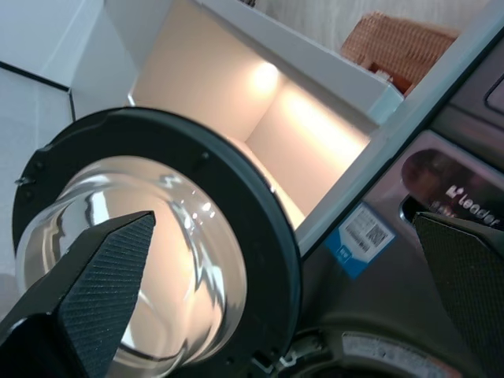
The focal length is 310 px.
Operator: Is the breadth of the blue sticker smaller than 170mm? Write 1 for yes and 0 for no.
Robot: 1
